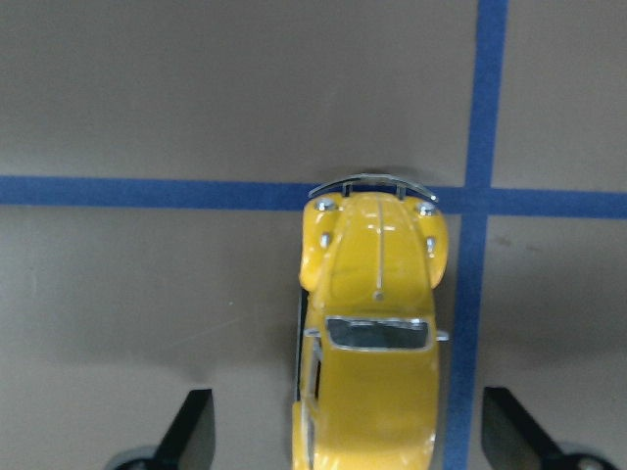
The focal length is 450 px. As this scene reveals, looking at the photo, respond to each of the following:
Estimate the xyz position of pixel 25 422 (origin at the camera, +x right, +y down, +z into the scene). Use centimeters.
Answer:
(-11.1, 7.2, 17.1)

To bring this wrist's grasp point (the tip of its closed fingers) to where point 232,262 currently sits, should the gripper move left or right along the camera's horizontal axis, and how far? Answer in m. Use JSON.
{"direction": "left", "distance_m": 0.043}

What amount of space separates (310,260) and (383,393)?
0.047m

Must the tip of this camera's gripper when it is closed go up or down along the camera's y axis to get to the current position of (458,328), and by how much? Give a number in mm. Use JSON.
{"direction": "up", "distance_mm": 22}

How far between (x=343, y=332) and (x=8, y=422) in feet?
0.448

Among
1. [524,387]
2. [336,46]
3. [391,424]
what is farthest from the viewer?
[524,387]

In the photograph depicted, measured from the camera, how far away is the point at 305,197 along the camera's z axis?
0.167 meters

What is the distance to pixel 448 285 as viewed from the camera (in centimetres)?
17.4

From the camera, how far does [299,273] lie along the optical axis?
0.560 ft

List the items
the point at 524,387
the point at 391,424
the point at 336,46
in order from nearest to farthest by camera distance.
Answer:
1. the point at 391,424
2. the point at 336,46
3. the point at 524,387

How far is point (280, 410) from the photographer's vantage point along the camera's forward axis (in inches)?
6.98

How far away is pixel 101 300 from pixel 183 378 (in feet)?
0.139

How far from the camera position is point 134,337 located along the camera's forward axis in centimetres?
16.9

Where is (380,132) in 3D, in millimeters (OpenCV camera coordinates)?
(23, -37, 165)

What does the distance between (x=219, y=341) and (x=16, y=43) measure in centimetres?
12.5

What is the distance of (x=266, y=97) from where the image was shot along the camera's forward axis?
16.0 centimetres

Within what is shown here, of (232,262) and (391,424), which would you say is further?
(232,262)

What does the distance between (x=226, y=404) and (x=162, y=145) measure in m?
0.101

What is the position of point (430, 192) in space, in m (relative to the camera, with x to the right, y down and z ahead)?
(0.041, -0.015, 0.163)

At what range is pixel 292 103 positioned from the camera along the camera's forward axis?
161 millimetres

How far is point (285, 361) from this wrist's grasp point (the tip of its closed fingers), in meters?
0.030

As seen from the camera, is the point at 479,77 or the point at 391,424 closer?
the point at 391,424

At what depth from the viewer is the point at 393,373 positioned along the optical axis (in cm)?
13.3

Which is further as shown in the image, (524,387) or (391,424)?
(524,387)

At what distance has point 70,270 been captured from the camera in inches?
6.47

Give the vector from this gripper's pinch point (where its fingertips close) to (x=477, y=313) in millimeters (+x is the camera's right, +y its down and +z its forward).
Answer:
(50, -28, 16)

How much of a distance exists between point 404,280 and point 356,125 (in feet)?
0.196
